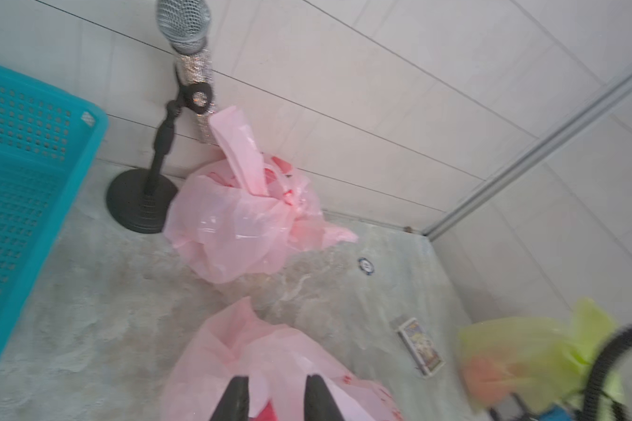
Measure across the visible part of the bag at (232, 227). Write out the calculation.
Physical span ≈ 21.3 cm
Opposite edges: (191, 268), (294, 168)
Span in pixels = √((294 − 191)² + (268 − 168)²) = 144 px
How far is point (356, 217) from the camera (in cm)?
74.7
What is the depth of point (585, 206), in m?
0.632
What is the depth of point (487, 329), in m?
0.616
